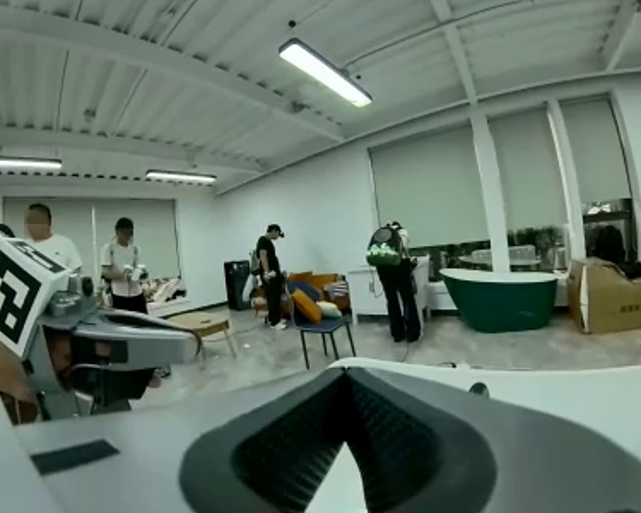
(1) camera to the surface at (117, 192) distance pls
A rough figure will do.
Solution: 395 centimeters from the camera.
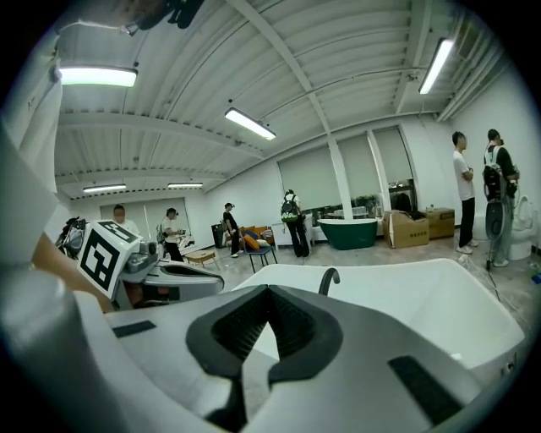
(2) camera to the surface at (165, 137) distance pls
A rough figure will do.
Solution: 164 centimeters from the camera.
